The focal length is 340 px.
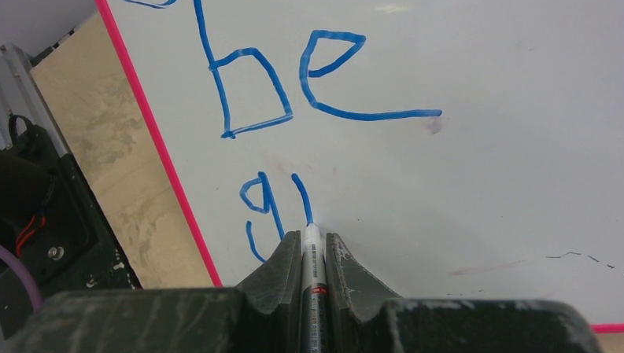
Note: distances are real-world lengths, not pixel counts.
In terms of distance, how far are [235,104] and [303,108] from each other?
34mm

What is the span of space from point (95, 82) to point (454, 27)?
436 mm

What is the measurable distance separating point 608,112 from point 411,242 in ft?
0.36

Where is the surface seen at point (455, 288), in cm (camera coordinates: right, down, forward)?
(8.2, 6.4, 19.1)

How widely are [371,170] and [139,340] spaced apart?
15.2 centimetres

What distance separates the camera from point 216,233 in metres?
0.20

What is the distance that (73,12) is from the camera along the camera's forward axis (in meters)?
0.53

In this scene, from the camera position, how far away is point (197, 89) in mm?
171

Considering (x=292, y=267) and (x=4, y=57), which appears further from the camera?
(x=4, y=57)

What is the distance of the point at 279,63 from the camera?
161 millimetres

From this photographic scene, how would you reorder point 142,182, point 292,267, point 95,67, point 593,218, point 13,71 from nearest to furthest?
point 292,267 < point 593,218 < point 142,182 < point 95,67 < point 13,71

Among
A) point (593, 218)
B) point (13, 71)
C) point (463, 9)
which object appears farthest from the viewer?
point (13, 71)

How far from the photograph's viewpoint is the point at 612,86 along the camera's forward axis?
0.14 meters

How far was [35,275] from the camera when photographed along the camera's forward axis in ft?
1.09

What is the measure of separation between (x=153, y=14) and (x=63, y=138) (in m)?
0.34

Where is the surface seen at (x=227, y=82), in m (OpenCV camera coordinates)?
(-0.041, -0.046, 0.168)

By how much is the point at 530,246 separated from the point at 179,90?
199 millimetres

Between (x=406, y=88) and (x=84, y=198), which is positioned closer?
(x=406, y=88)

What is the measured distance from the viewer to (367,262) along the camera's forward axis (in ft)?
0.63

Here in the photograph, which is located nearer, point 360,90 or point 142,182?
point 360,90

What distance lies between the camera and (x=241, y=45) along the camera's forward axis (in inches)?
6.32

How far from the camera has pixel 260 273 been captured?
3.72 inches

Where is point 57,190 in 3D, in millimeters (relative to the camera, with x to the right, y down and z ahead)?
(-266, 15, 361)
